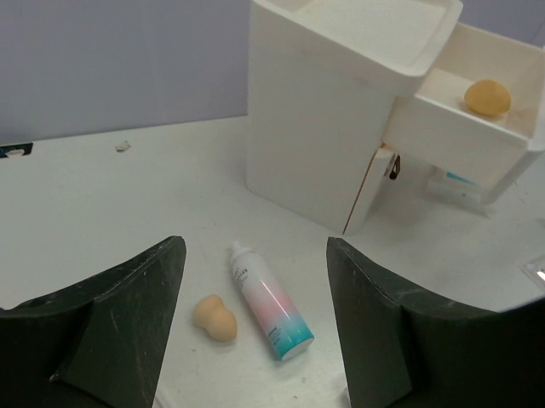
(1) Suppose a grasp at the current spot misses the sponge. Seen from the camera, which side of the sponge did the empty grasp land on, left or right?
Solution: Right
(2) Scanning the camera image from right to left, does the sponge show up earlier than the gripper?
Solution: No
